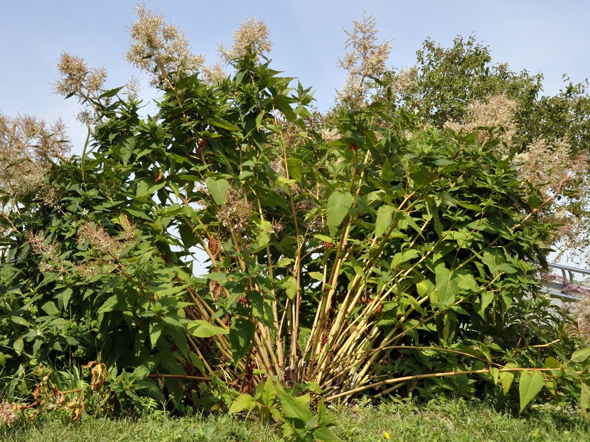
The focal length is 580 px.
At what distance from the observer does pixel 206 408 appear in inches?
157

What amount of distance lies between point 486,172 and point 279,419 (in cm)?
227

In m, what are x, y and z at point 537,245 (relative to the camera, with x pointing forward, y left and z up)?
(4.19, -1.72, -0.18)

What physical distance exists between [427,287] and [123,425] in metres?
2.11

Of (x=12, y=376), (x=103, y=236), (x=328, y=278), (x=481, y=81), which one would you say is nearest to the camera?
(x=103, y=236)

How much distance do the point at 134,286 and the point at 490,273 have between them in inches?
97.2

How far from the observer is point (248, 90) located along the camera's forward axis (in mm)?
3995

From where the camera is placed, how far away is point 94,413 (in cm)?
363

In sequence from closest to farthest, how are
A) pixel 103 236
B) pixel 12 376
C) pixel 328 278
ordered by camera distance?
pixel 103 236 → pixel 12 376 → pixel 328 278

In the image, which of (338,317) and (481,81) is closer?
(338,317)

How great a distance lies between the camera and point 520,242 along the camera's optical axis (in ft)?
13.5

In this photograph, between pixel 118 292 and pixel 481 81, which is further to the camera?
pixel 481 81

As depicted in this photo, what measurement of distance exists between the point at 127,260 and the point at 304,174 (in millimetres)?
1484

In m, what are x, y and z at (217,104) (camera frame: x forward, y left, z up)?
(4.11, 0.55, 0.82)

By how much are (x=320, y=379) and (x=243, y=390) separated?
0.53 metres

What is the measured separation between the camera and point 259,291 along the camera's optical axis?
3571 mm

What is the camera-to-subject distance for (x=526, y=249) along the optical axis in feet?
13.5

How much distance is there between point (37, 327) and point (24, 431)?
640mm

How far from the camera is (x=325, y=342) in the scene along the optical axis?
4.17 m

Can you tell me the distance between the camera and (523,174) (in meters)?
4.30

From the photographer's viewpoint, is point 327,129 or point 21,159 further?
point 327,129

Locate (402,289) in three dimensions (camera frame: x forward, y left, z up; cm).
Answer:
(399, -73, -47)

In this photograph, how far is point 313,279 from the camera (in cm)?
447
